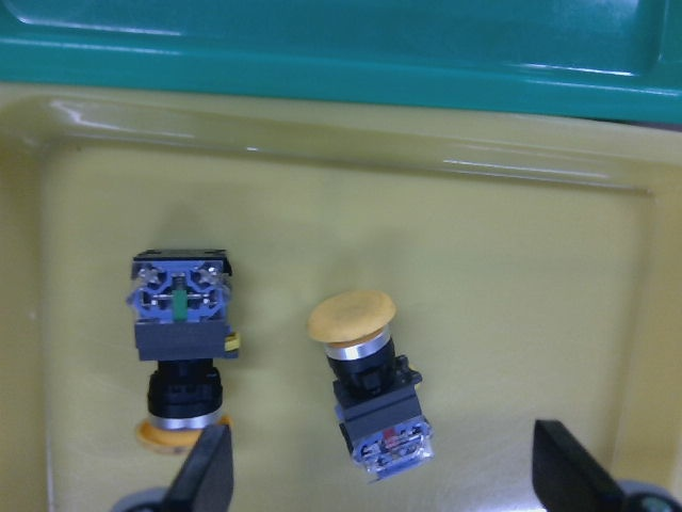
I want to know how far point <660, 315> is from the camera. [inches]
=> 9.9 in
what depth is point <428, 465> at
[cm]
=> 24.9 cm
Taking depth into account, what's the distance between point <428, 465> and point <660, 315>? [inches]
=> 5.6 in
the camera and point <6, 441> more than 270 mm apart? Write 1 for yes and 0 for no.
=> 0
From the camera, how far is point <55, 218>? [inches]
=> 7.7 in
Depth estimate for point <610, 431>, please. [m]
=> 0.265 m
